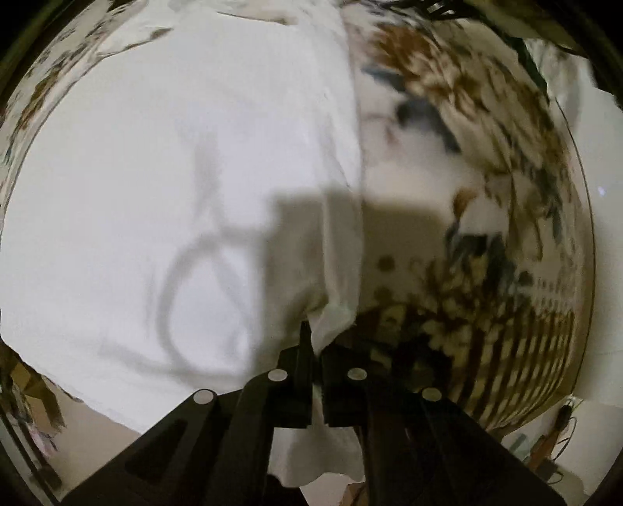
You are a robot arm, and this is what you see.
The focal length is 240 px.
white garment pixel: [175, 194]
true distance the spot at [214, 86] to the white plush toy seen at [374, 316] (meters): No white plush toy in this image
